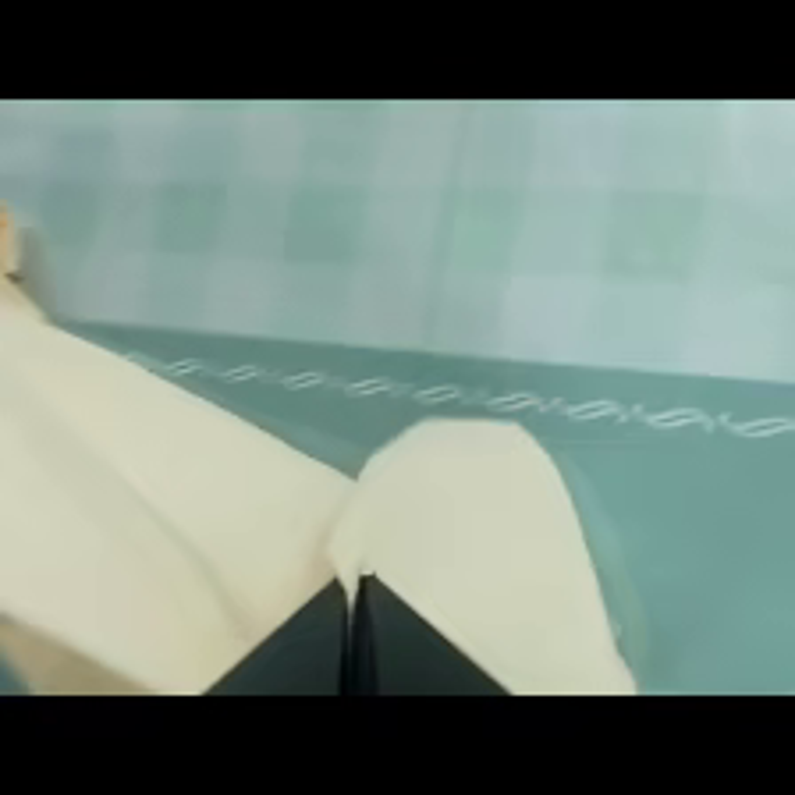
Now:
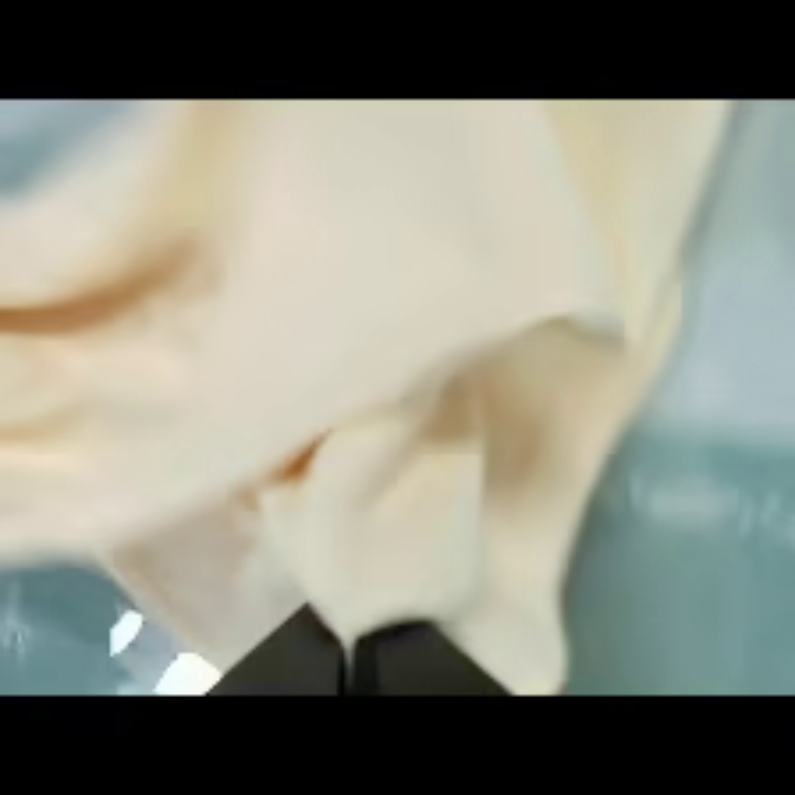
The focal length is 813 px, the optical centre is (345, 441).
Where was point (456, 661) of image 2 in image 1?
on the gripper
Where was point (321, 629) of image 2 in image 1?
on the gripper
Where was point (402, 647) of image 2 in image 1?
on the gripper
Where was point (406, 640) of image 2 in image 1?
on the gripper
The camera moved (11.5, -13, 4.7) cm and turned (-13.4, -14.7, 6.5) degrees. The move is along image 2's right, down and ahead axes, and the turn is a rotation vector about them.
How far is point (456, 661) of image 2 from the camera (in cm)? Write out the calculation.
Match in image 1: it moves with the camera, so can't triangulate
Depth ≈ 14.4 cm
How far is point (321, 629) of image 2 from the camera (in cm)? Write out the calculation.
Match in image 1: it moves with the camera, so can't triangulate
Depth ≈ 15.9 cm
